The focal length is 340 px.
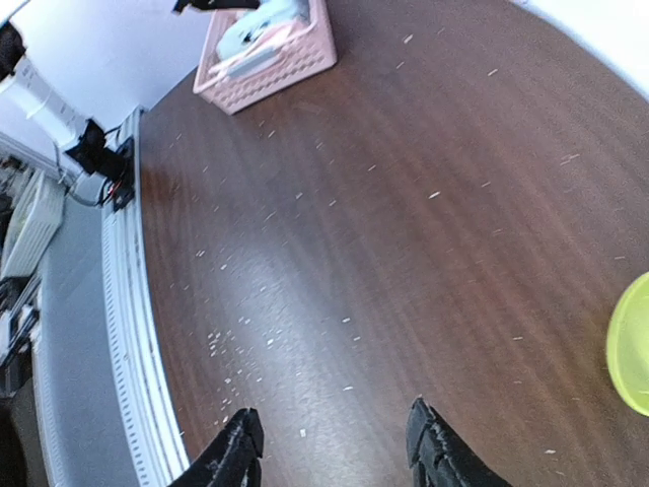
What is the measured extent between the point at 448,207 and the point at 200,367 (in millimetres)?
343

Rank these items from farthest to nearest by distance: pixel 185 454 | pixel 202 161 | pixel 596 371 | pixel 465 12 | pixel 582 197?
pixel 202 161
pixel 465 12
pixel 185 454
pixel 582 197
pixel 596 371

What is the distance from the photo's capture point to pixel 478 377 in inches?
10.22

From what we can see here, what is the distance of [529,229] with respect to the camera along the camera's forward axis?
27.8cm

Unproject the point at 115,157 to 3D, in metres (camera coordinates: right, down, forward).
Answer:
(-0.438, -0.171, 0.595)

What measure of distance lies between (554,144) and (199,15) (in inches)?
29.43

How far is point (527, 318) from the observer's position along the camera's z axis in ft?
0.842

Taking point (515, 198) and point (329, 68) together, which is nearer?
point (515, 198)

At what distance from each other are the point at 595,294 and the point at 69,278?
3.016 ft

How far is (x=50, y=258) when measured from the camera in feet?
2.402

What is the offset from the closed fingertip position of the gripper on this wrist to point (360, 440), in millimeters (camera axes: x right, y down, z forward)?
(27, 131, 191)

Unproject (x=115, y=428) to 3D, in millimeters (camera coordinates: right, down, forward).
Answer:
(-347, 303, 424)

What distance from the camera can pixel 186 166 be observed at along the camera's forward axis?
532mm

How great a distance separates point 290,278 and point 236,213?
130mm

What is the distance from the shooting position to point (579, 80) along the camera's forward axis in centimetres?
29.1

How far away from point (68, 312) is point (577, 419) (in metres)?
0.867

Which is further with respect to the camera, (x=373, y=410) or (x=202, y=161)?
(x=202, y=161)

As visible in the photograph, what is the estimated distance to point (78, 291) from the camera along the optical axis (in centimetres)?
58.9

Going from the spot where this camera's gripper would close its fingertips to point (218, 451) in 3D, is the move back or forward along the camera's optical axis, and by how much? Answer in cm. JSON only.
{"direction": "back", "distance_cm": 2.5}

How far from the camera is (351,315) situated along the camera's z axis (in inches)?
12.95

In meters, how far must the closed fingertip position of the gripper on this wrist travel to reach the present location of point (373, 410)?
0.224

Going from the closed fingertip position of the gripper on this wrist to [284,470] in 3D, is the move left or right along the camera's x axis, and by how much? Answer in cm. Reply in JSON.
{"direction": "left", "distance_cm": 4.9}

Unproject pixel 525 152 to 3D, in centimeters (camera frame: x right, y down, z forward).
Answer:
(19.7, -8.9, 30.0)

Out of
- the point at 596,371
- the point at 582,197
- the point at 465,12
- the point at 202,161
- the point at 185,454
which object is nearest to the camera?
the point at 596,371

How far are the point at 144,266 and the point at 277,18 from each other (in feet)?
1.485

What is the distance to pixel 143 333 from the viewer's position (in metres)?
0.454

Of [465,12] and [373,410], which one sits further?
[465,12]
